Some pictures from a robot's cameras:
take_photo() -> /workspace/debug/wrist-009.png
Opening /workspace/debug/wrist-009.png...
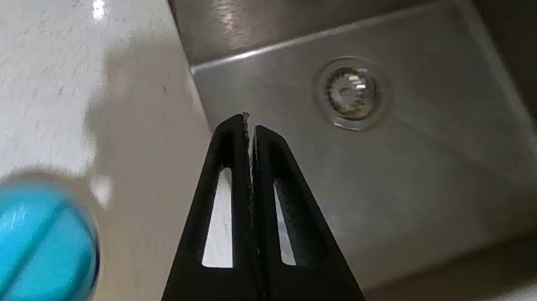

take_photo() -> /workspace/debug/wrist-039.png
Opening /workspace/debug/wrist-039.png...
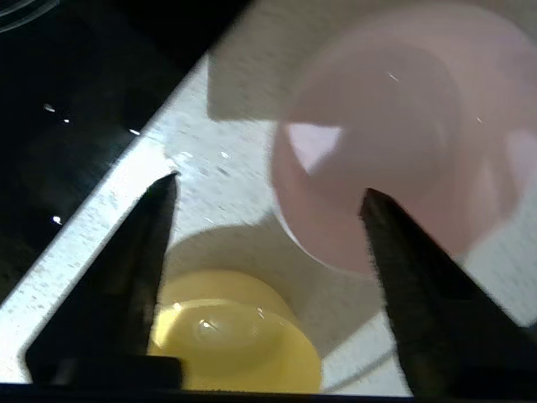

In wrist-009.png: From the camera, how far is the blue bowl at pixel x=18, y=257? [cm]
36.1
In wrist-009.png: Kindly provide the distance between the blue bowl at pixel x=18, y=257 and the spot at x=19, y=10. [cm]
25.4
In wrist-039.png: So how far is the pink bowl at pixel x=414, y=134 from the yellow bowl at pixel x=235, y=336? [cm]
17.4
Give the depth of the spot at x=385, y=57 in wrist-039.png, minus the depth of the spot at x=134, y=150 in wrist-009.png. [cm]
-21.1
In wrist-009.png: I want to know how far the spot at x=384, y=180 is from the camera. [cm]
70.6
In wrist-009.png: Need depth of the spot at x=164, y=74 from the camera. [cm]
44.6
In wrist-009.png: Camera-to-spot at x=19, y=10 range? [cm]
43.8
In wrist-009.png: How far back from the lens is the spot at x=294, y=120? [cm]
70.9
